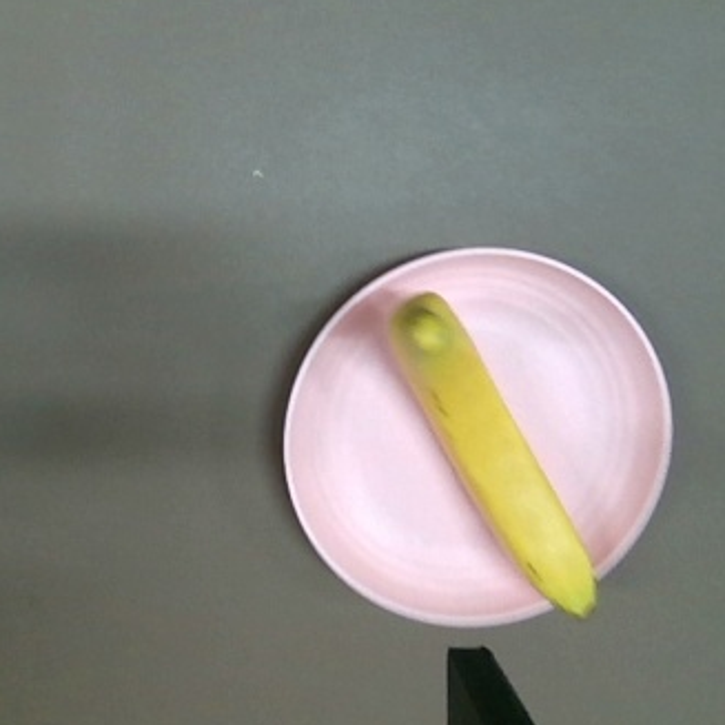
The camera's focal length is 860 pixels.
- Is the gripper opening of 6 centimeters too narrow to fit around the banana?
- no
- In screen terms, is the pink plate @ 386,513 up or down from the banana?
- down
